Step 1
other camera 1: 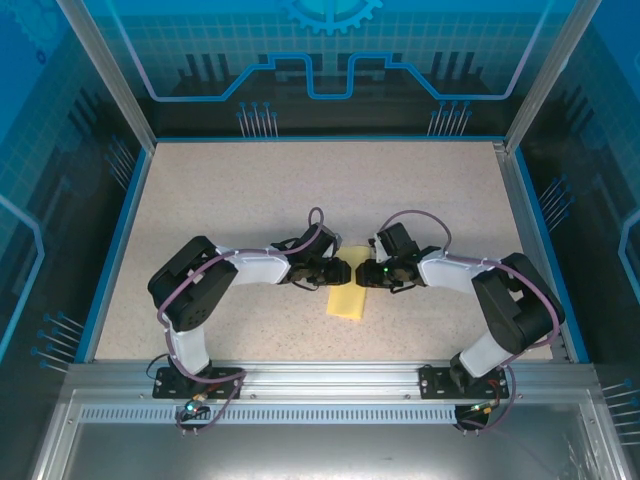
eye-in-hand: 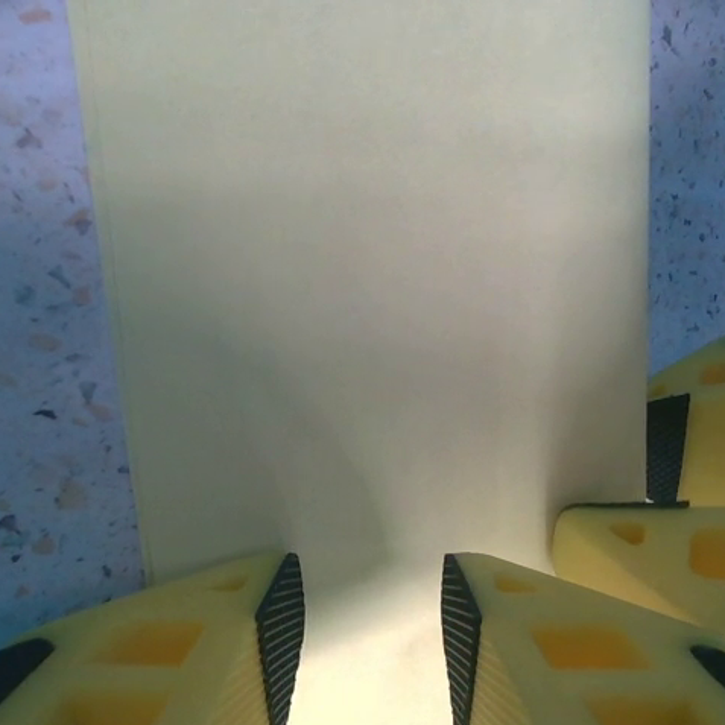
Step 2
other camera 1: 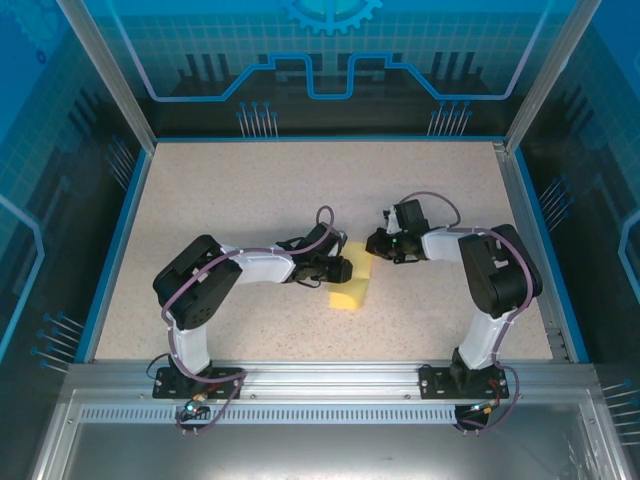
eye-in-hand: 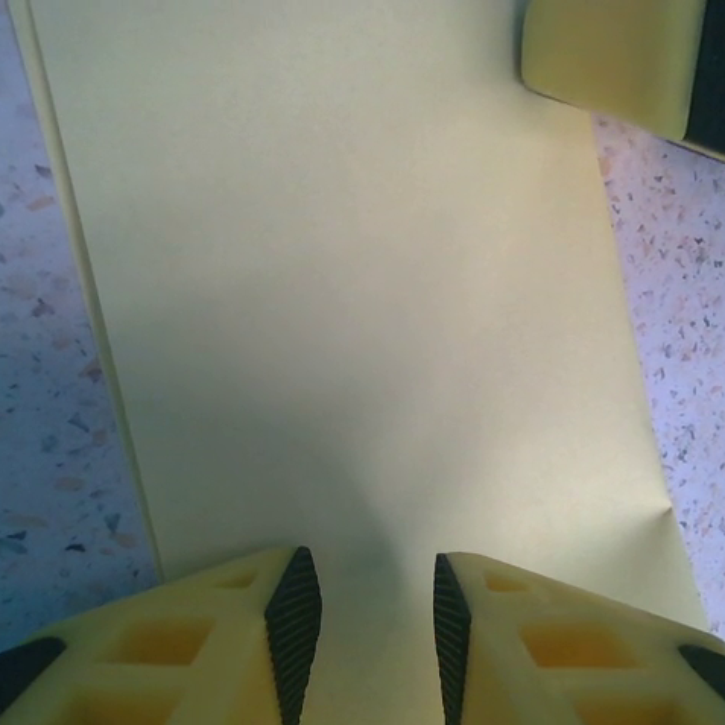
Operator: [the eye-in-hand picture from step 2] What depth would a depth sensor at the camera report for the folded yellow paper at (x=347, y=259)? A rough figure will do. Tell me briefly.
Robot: 10 cm, roughly.
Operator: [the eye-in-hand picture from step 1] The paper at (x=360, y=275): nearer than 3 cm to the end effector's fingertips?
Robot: No
